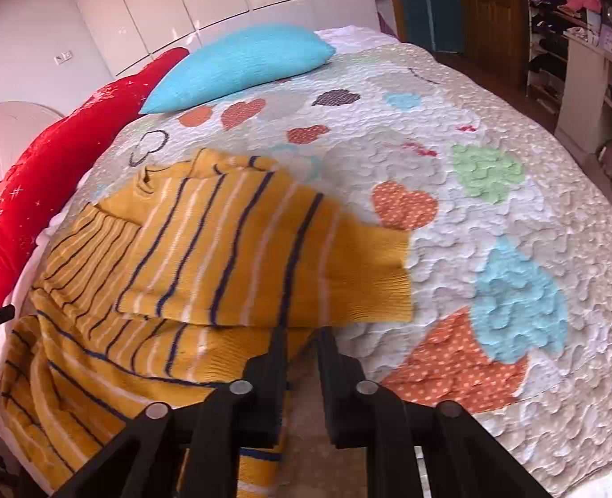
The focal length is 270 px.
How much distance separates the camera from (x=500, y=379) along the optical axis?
0.383ft

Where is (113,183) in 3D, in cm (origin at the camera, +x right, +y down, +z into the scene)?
(-37.2, -13.2, 42.6)

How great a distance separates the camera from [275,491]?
110 mm

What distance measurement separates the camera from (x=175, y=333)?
157mm

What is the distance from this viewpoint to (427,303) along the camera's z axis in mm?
160

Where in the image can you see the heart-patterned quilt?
(504, 170)

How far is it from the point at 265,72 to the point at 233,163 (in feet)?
1.21

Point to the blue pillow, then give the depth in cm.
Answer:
(242, 63), 45.0 cm

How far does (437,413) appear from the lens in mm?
62

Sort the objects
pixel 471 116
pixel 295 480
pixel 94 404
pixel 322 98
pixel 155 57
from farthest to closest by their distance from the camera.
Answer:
pixel 155 57 > pixel 322 98 > pixel 471 116 > pixel 94 404 > pixel 295 480

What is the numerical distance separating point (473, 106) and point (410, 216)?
0.775 ft

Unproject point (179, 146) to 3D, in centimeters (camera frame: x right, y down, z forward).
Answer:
(-22.2, -18.5, 42.5)

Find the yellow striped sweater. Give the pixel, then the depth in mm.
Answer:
(197, 268), 172 mm

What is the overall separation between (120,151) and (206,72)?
0.27 meters

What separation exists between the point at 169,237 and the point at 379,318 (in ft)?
0.55

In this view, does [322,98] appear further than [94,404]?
Yes

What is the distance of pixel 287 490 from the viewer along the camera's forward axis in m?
0.11

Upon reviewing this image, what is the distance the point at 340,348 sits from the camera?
15.8cm

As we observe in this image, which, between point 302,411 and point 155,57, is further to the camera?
point 155,57

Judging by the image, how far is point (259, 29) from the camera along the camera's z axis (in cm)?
45.1
